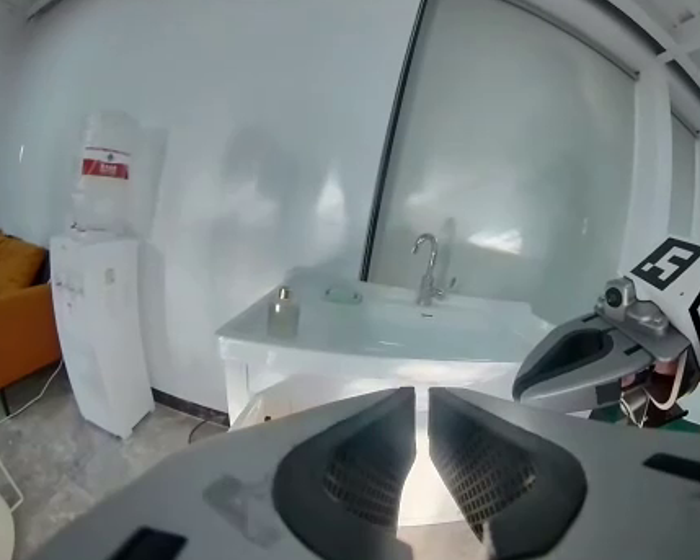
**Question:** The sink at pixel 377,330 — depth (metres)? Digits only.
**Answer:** 0.633

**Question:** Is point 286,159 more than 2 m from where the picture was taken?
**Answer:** nope

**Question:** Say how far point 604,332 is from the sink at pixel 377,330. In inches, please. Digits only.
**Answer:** 20.7

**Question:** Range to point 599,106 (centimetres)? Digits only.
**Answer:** 78.9

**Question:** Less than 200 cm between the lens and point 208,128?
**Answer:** yep

